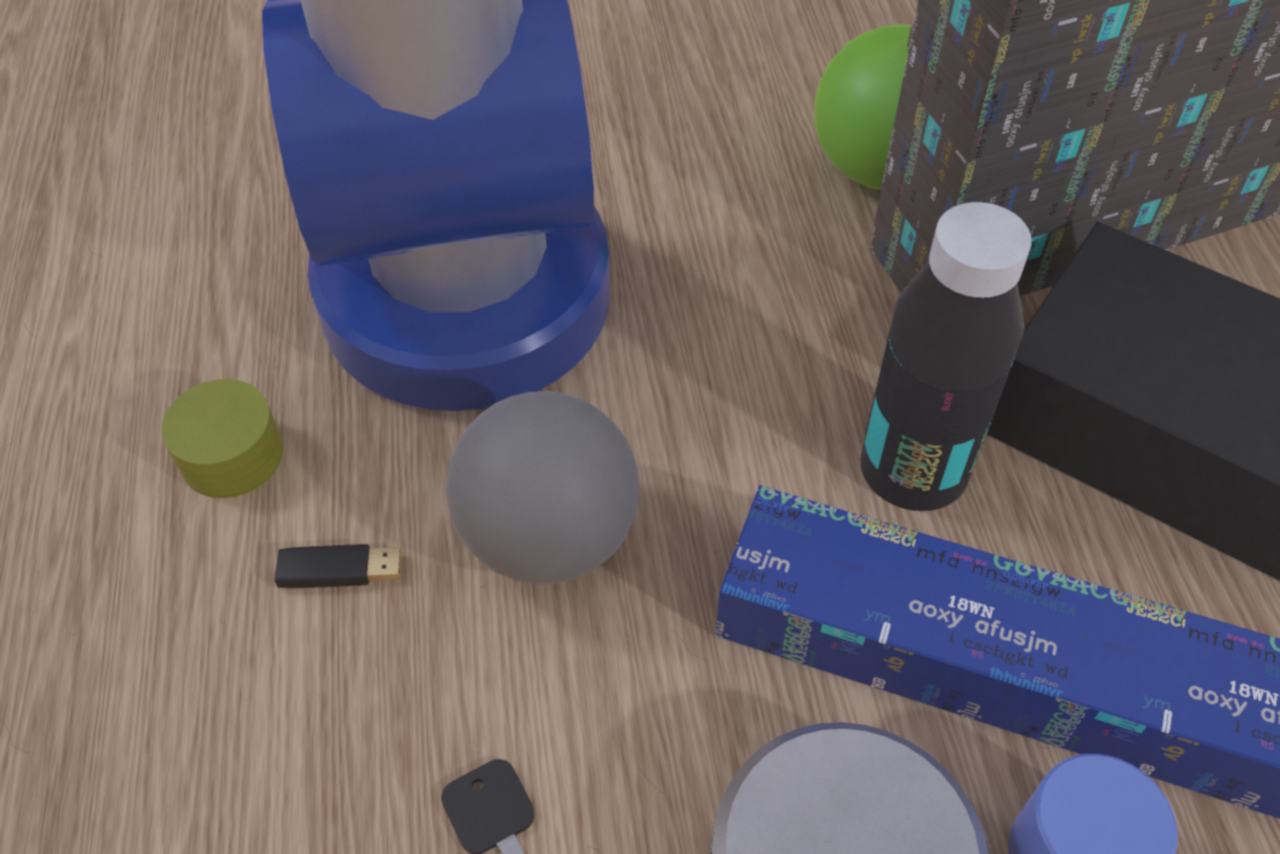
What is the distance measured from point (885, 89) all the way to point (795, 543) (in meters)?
0.221

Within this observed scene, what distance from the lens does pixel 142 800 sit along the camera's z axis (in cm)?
42.9

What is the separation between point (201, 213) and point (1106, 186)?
1.344ft

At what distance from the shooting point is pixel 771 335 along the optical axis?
1.801 feet

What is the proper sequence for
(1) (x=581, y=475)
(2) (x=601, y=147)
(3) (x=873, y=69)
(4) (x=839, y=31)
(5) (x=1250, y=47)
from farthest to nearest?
(4) (x=839, y=31)
(2) (x=601, y=147)
(3) (x=873, y=69)
(5) (x=1250, y=47)
(1) (x=581, y=475)

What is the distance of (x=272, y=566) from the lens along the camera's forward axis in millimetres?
483

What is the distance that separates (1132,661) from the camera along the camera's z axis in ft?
1.369

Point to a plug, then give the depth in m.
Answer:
(336, 566), 0.473 m

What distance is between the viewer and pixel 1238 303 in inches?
19.33

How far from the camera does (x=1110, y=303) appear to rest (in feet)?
1.613

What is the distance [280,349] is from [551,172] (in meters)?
0.169

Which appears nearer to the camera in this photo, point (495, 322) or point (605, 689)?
point (605, 689)

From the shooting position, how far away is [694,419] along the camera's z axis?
52.2cm

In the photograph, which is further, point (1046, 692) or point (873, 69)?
point (873, 69)

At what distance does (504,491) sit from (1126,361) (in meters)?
0.240

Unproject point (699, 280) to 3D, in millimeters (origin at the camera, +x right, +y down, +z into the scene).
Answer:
(27, -66, 569)

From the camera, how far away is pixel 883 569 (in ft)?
1.439

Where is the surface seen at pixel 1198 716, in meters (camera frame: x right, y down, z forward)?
(0.181, 0.094, 0.406)

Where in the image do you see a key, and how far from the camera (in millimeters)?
[489,808], 423 millimeters
